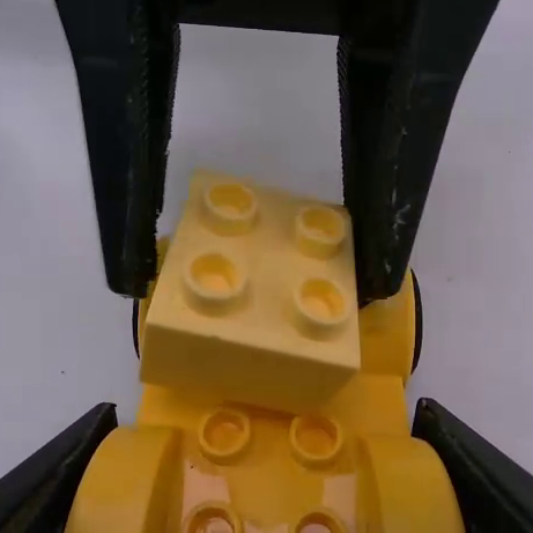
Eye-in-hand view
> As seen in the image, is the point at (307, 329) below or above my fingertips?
above
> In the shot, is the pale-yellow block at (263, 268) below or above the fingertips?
above
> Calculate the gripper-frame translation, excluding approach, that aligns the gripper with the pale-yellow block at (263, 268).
1 millimetre left, 39 millimetres up
